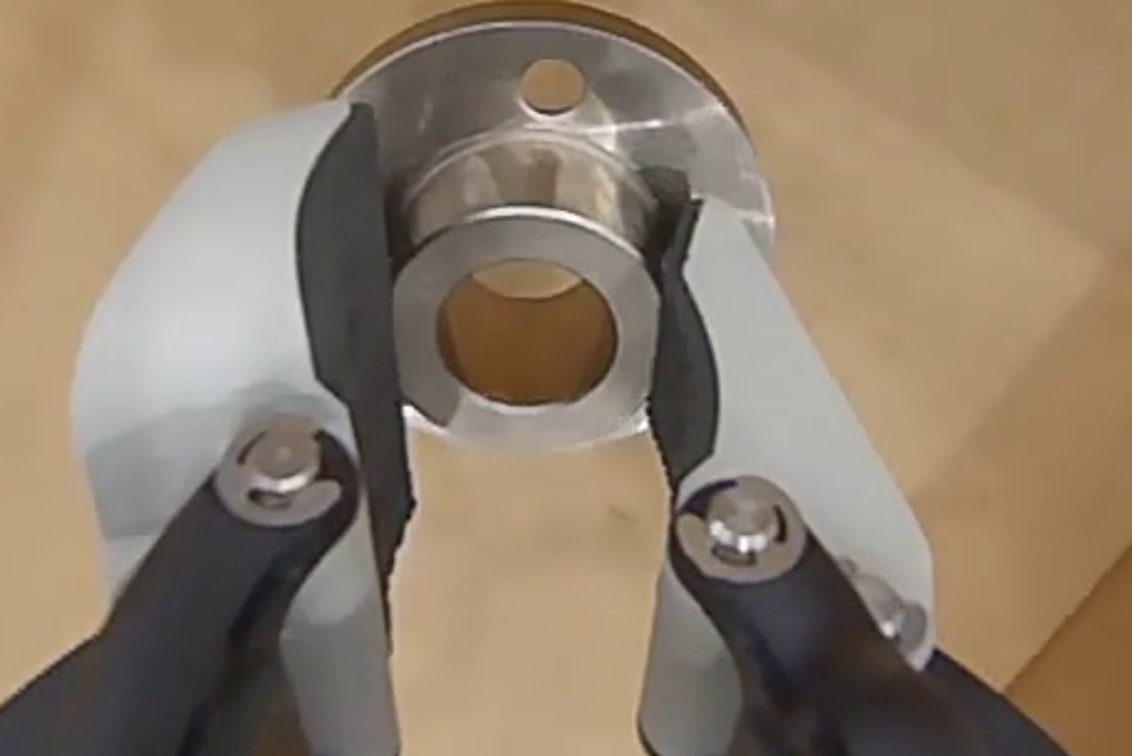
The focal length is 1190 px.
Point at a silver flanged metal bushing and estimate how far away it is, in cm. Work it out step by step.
Location: (536, 140)
Edge pixels: (528, 7), (615, 437)
Apparent size = sqrt((615 - 528)^2 + (437 - 7)^2) = 439 px
Actual size: about 4.9 cm
Depth = focal length * actual size / apparent size = 1190 * 4.9 / 439 = 13.3 cm
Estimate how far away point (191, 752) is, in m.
0.070
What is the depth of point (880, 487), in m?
0.095
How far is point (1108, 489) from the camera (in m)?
0.187
